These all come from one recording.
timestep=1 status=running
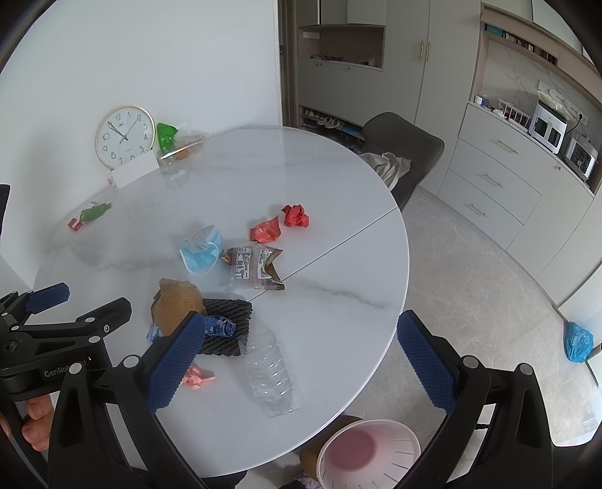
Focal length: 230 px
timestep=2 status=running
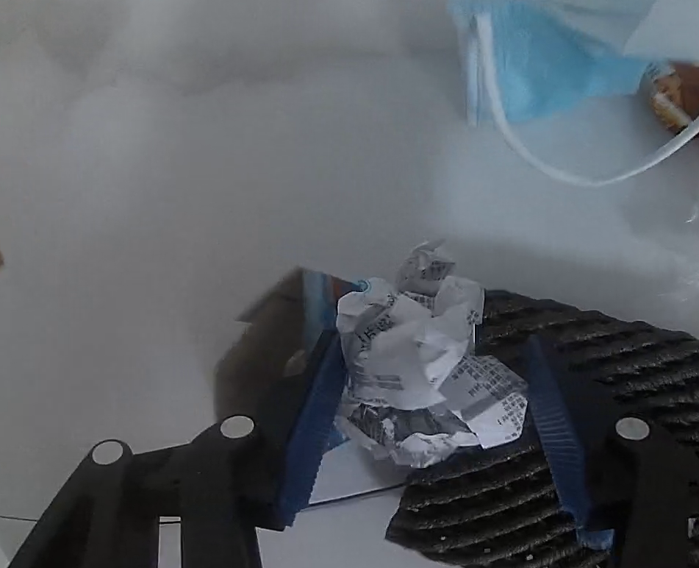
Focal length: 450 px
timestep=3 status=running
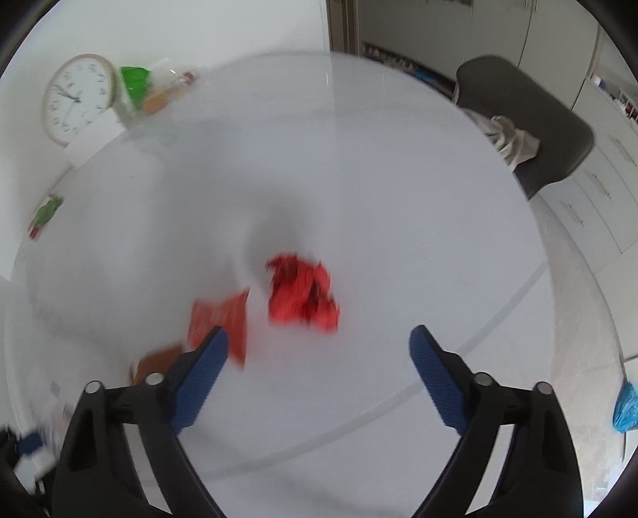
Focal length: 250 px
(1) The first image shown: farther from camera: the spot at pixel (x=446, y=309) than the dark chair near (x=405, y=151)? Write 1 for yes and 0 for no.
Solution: 1
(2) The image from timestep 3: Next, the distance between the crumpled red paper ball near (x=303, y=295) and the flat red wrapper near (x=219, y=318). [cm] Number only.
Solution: 6.6
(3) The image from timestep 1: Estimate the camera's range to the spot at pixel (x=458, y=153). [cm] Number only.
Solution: 137.7
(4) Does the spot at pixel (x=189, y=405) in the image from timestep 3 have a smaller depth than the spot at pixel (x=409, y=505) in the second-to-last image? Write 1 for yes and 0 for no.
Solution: 1
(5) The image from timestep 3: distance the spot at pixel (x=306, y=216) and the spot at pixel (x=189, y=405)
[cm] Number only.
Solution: 18.9
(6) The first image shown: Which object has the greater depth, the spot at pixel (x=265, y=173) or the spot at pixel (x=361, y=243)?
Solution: spot at pixel (x=265, y=173)
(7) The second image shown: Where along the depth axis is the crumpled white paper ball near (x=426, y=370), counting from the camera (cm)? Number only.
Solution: 9.4
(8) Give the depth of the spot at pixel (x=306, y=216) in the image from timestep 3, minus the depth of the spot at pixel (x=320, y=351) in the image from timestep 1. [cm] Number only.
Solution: -10.7
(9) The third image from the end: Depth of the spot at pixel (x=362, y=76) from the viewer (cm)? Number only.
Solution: 165.8
